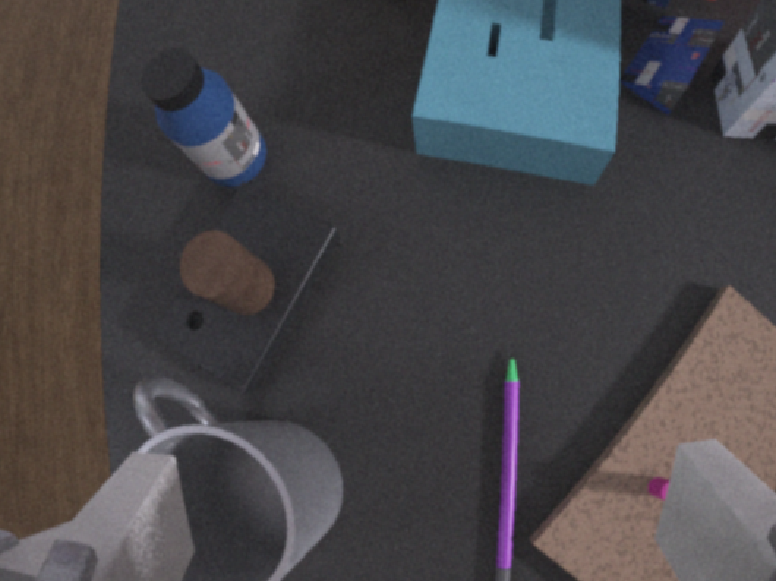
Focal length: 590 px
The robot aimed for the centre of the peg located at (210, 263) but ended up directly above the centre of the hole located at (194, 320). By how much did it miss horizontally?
~4cm
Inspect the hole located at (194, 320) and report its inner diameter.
~1cm
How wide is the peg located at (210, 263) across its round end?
~3cm
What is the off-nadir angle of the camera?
~12°
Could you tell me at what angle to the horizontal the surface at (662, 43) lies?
~39°
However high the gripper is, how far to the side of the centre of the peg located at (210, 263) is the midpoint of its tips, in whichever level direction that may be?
~14cm
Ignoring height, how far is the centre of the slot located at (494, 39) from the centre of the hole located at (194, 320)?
~23cm
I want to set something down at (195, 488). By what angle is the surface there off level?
~90°
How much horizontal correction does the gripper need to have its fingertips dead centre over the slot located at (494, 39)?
~22cm
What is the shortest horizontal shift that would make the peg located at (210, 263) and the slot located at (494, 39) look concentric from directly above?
~19cm
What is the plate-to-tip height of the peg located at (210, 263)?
~5cm
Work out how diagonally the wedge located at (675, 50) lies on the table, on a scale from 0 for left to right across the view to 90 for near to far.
~51°
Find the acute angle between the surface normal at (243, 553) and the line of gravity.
~90°
